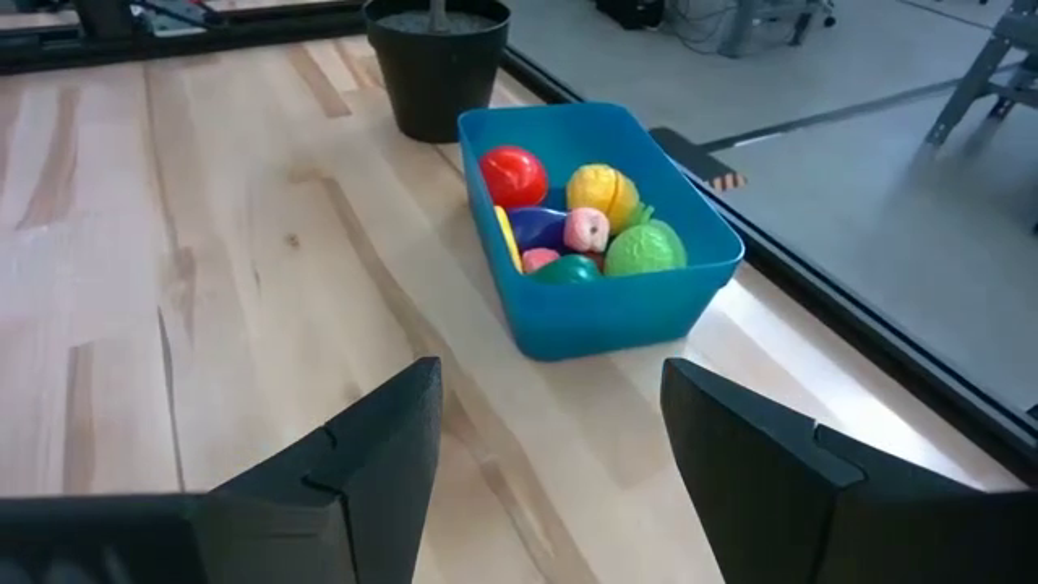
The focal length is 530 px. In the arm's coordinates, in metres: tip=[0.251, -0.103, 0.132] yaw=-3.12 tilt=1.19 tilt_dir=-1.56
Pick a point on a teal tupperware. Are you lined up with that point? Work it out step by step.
Teal tupperware: pixel (609, 318)
Where the gripper would land if it went straight down: below the image
Error right in the image ≈ 0.044 m
Error up in the image ≈ 0.127 m
Image right, in the arm's axes = (cos(yaw), sin(yaw)) = (cos(-3.12), sin(-3.12)) = (-1.000, -0.022)
Image up, in the arm's axes = (-sin(yaw), cos(yaw)) = (0.022, -1.000)
Move = error right · image right + error up · image up = 0.044 · (-1.000, -0.022) + 0.127 · (0.022, -1.000) = (-0.041, -0.128) m
Goal = tip + move = (0.251, -0.103) + (-0.041, -0.128) = (0.210, -0.231) m
Distance to move = √((-0.041)² + (-0.128)²) = 0.134 m
Lined up (within 0.02 m)? 0.134 ≥ 0.02, so no
